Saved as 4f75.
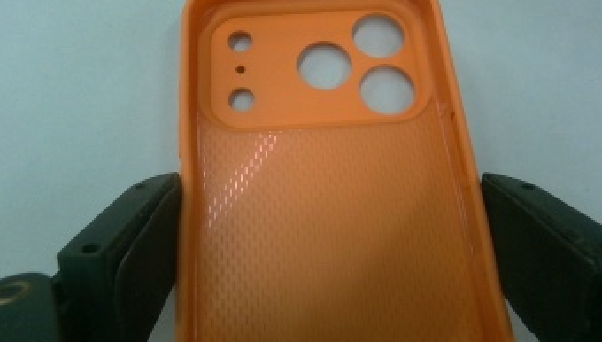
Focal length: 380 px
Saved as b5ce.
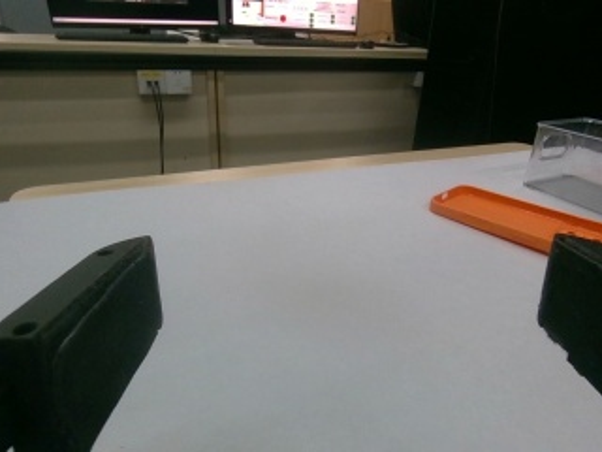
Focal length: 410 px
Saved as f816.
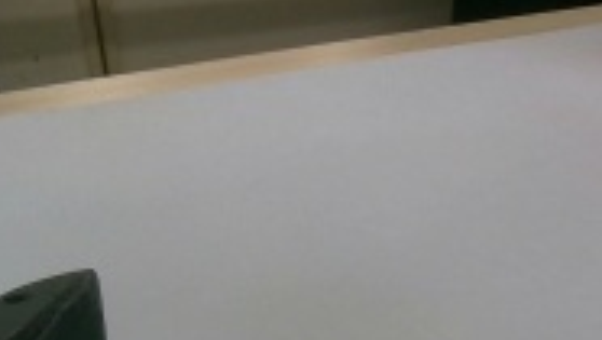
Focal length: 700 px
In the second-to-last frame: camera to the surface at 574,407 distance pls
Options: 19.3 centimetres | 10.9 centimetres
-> 19.3 centimetres
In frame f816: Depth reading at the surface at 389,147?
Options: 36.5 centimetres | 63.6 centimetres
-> 36.5 centimetres
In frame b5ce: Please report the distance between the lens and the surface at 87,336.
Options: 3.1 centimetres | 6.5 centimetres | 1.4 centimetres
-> 6.5 centimetres
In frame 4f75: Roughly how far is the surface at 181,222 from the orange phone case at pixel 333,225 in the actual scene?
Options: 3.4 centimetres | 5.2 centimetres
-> 3.4 centimetres
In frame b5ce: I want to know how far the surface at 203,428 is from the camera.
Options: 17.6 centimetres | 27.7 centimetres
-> 17.6 centimetres
